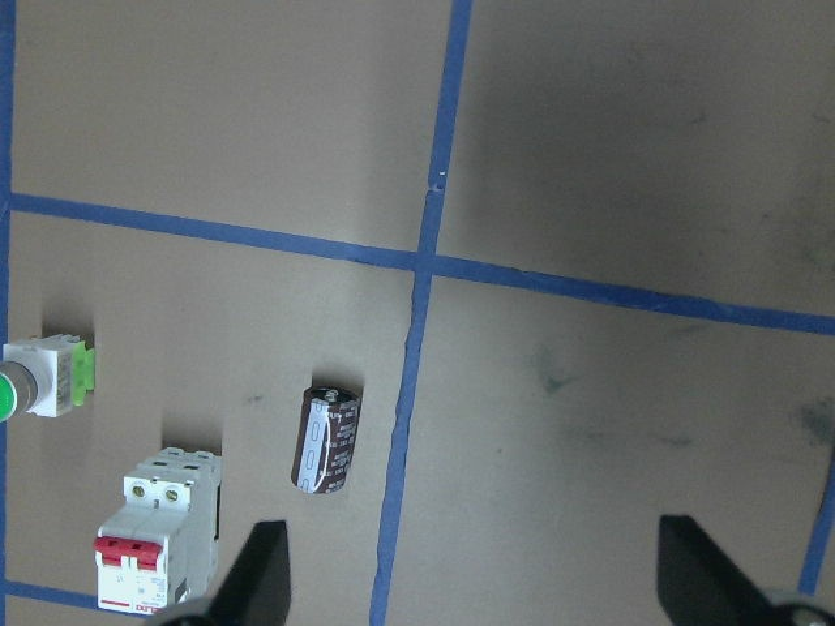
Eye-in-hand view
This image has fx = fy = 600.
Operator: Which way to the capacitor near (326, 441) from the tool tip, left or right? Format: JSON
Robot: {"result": "left"}
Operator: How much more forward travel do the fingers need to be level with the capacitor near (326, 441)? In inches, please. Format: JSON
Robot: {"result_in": 6.0}
